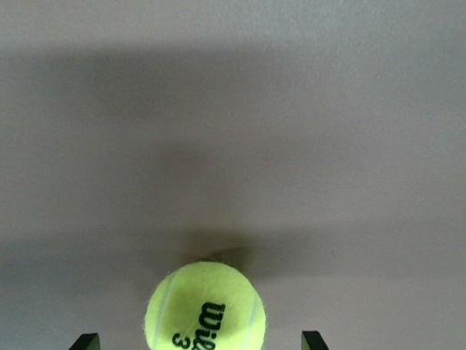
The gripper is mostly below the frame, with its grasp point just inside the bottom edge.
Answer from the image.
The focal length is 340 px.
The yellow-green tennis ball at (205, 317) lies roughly 1.0 centimetres from the fingertips.
